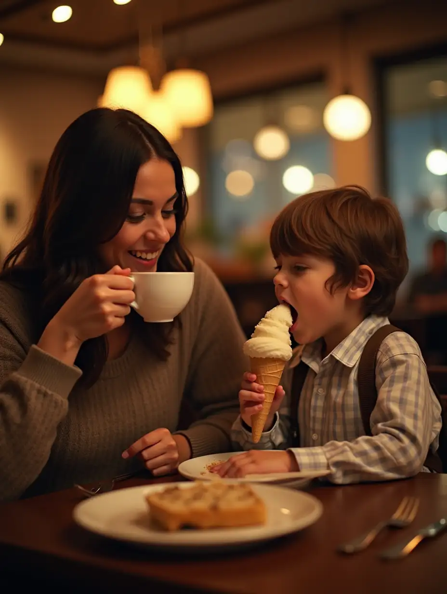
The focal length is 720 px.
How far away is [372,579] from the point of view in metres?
0.84

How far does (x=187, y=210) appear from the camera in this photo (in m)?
1.91

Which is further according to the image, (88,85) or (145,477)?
(88,85)

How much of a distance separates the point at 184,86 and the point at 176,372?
290 cm

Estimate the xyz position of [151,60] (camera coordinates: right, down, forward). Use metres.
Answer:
(-0.45, -1.48, 4.55)

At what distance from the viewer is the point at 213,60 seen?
325 inches

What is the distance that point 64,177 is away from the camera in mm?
1684

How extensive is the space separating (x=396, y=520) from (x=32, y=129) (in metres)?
8.22

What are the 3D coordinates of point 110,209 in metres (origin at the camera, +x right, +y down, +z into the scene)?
(-0.25, -0.19, 1.61)

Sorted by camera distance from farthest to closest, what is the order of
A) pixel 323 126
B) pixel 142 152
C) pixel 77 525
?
pixel 323 126 → pixel 142 152 → pixel 77 525

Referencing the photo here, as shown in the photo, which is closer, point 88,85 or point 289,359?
point 289,359

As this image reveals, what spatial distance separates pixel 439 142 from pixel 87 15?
354 cm

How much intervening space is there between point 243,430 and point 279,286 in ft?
1.09

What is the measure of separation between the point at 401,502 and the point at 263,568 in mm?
348

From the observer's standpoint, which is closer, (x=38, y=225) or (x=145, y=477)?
(x=145, y=477)

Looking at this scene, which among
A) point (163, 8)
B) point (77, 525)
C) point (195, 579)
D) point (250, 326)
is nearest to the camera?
point (195, 579)

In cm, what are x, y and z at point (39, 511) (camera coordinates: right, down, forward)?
(-30, 34, 116)

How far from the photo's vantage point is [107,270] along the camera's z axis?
5.68 feet

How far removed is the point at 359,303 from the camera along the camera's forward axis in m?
1.68

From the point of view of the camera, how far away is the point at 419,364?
4.70 feet

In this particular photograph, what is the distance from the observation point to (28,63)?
8320 millimetres

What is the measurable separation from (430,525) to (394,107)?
21.9 feet

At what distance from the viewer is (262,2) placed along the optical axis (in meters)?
6.36
